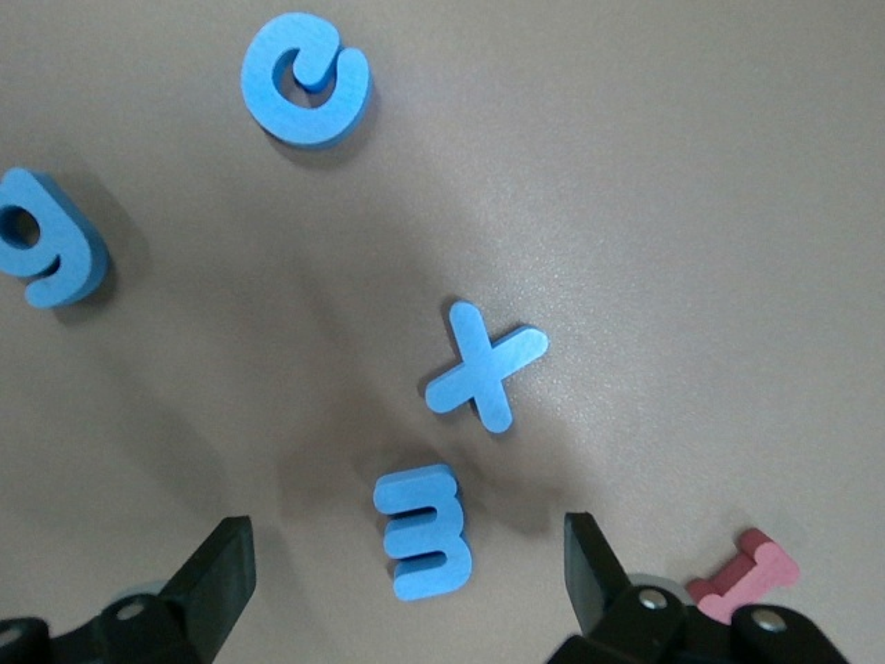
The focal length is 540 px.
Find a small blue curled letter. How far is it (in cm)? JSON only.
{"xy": [299, 40], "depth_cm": 13.4}
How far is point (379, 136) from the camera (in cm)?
14.4
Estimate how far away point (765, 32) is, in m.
0.147
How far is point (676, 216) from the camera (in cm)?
15.2
